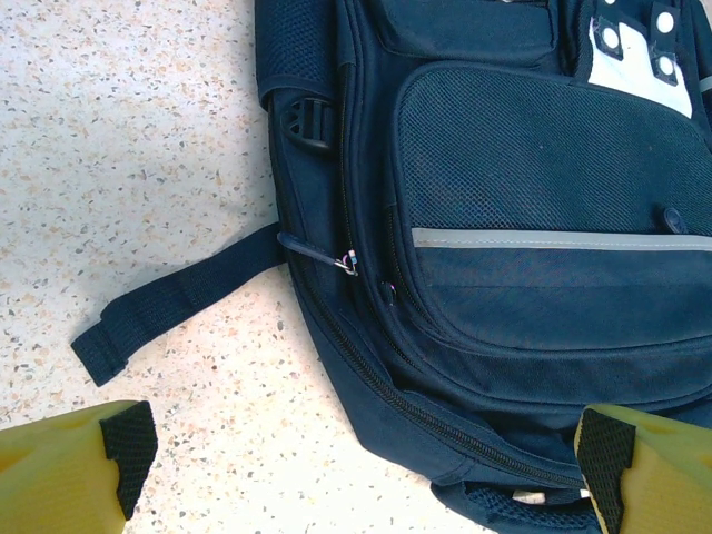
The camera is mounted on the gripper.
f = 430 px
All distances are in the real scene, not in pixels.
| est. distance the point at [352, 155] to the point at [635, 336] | 178mm |
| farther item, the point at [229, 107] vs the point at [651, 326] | the point at [229, 107] |
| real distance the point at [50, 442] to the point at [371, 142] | 191mm |
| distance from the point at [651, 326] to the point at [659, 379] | 33mm |
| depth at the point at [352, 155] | 223mm |
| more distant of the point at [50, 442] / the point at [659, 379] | the point at [659, 379] |
